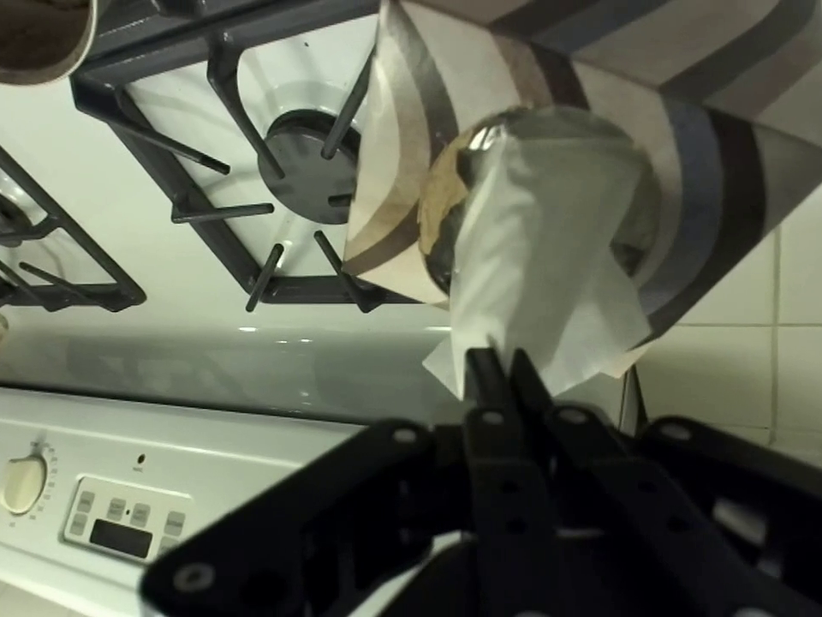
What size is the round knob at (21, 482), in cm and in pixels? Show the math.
True size ≈ 5.1 cm
Endpoints: (12, 513), (30, 456)
Apparent size = √((30 − 12)² + (513 − 456)²) = 60 px
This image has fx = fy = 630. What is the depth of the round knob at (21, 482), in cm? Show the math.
Distance from the camera = focal length × true size ÷ apparent size = 630 × 5.1 ÷ 60 = 53.5 cm
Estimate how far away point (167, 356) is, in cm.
71.9
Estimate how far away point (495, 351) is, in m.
0.163
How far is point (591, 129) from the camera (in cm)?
16.0
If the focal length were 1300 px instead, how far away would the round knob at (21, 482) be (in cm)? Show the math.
Distance from the camera = focal length × true size ÷ apparent size = 1300 × 5.1 ÷ 60 = 110.5 cm
